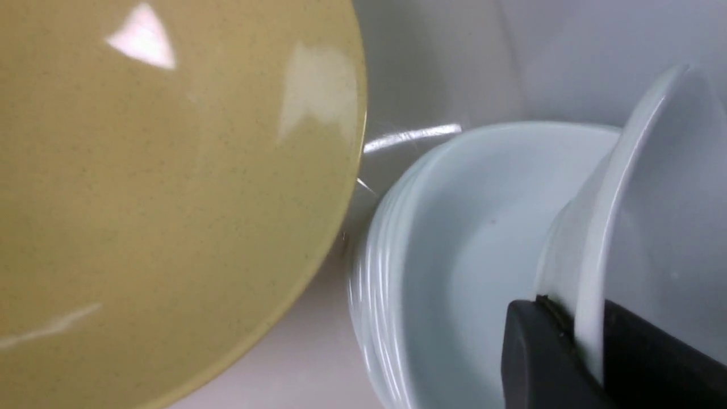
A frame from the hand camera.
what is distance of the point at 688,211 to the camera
Approximately 19.3cm.

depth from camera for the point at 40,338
Approximately 18.8cm.

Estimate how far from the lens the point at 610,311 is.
Approximately 10.9cm.

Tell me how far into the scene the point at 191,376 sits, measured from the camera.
Approximately 16.1cm.

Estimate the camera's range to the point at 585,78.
Approximately 24.4cm.

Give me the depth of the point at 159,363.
Approximately 17.1cm.

